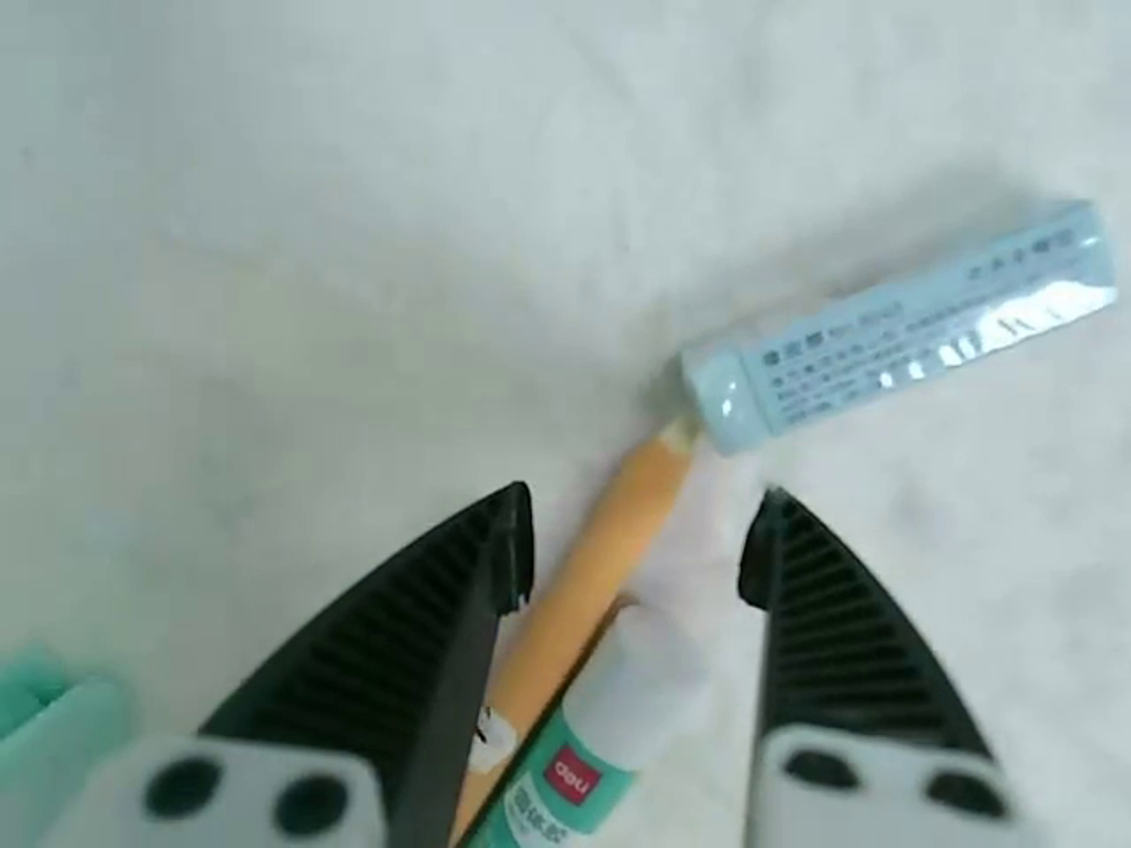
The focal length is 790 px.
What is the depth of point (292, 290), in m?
0.150
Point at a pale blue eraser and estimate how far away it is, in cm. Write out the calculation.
Location: (1038, 278)
Endpoints: (886, 283), (923, 381)
Size in pixels = sqrt((923 - 886)^2 + (381 - 283)^2) = 105 px
Physical size: about 1.9 cm
Depth = focal length * physical size / size in pixels = 790 * 1.9 / 105 = 14.3 cm
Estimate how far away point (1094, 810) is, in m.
0.170
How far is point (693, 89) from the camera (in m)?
0.133
